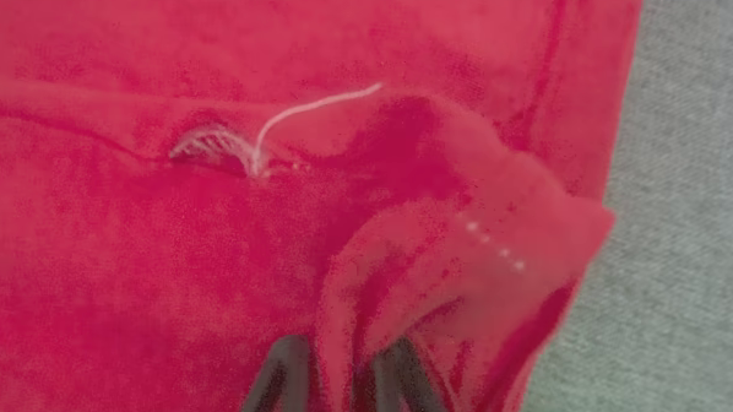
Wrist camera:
> The point at 488,95 further away than the point at 396,304? Yes or no?
Yes
> Quick sanity check: the point at 710,278 more than 200 mm out from the camera? Yes or no?
No
> The point at 725,282 vs the point at 334,372: is the first one farther from the camera? Yes or no?
Yes
> For this image, determine the depth of the point at 307,297. [millimeters]
In this image, the depth of the point at 307,297 is roughly 108 mm.
> Estimate depth: the point at 4,137. [millimeters]
The distance from the camera to the point at 4,137 is 115 mm.
> Judging from the image, how far is the point at 334,372 from the point at 725,282 (millimeters)?
The segment joining the point at 334,372 and the point at 725,282 has a length of 81 mm.
> Work out how far the point at 307,297 is from the point at 488,95. [millimeters]
The distance separating the point at 307,297 and the point at 488,95 is roughly 54 mm.
